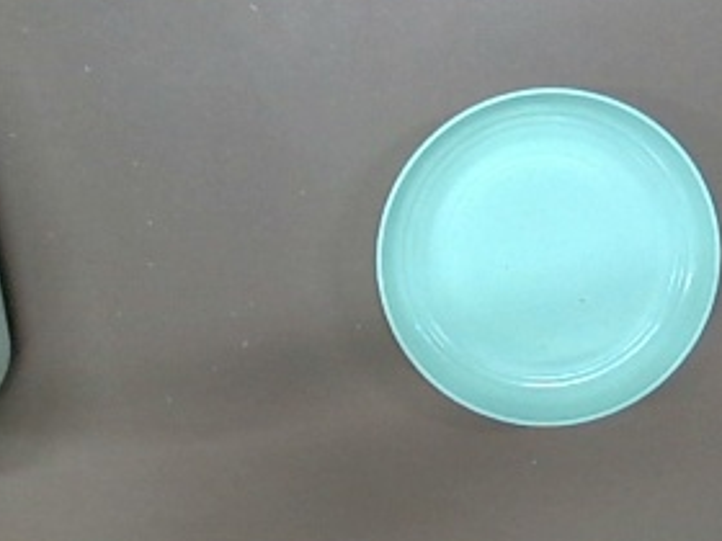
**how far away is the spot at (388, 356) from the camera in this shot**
roughly 61.6 centimeters

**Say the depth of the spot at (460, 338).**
roughly 60.4 centimeters

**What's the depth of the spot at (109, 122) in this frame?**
roughly 60.1 centimeters

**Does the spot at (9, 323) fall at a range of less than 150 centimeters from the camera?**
yes

